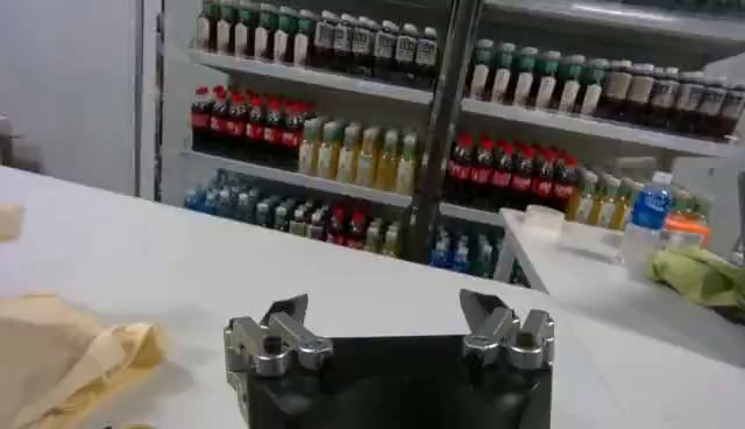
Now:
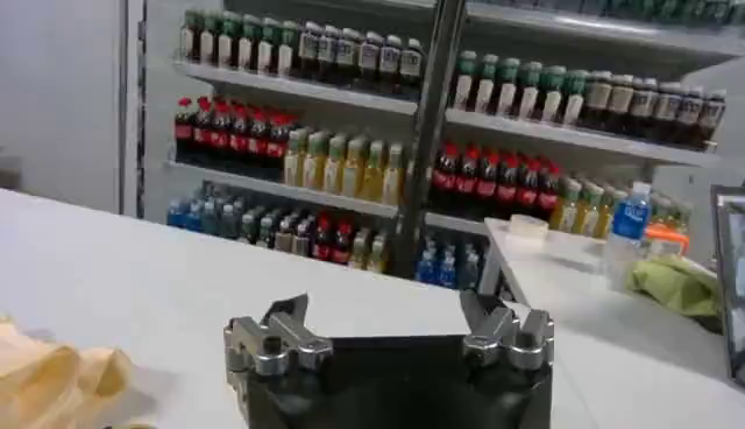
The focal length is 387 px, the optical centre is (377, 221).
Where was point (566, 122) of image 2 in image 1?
[584, 113]
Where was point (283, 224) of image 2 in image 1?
[297, 213]
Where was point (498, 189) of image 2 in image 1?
[513, 180]
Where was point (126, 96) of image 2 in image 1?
[142, 84]
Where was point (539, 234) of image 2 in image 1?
[556, 225]
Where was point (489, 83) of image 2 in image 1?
[506, 72]
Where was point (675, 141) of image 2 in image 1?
[696, 132]
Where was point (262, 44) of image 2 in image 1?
[278, 33]
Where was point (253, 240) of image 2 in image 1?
[268, 229]
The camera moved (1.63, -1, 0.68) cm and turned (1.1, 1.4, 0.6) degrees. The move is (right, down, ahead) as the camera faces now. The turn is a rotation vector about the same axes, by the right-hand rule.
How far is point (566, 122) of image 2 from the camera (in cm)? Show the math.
Same point in image 1: (584, 113)
Lens distortion: small
Corrected for the turn = (584, 113) rotated by (-1.1, -1.4, -0.6) degrees = (570, 120)
Shift in x = 570 - 566 = 4 px, too small to triangulate
Depth: about 127.9 cm
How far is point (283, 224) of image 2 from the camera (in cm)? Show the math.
Same point in image 1: (297, 213)
Lens distortion: small
Corrected for the turn = (297, 213) rotated by (-1.1, -1.4, -0.6) degrees = (287, 221)
Shift in x = 287 - 283 = 4 px, too small to triangulate
Depth: about 144.1 cm
